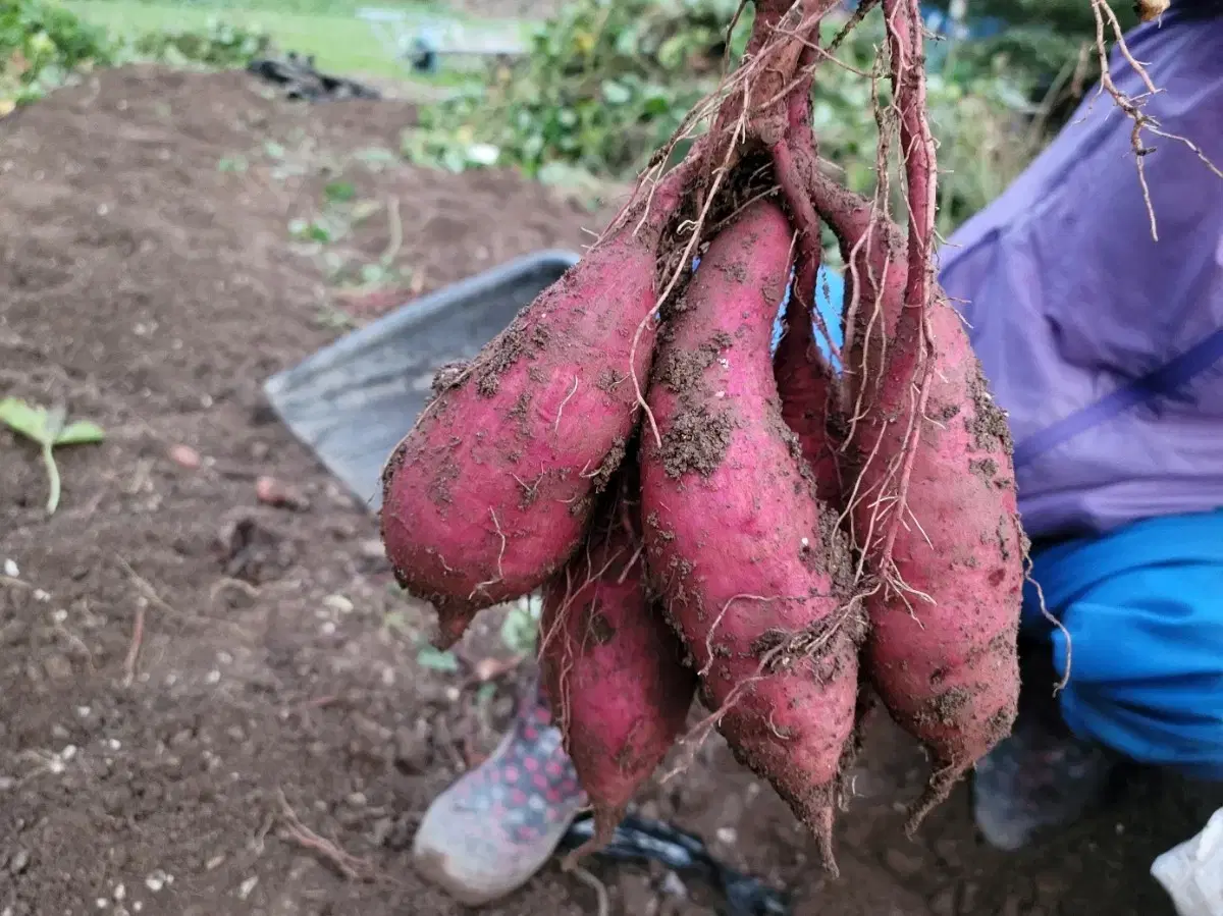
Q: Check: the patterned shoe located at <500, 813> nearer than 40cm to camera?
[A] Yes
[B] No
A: B
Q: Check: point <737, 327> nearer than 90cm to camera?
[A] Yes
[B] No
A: A
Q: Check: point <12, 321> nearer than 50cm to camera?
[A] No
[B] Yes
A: A
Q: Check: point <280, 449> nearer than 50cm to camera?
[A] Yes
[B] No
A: B
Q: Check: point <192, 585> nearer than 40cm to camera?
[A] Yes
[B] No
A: B
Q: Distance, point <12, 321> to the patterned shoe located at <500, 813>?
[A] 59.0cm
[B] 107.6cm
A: A
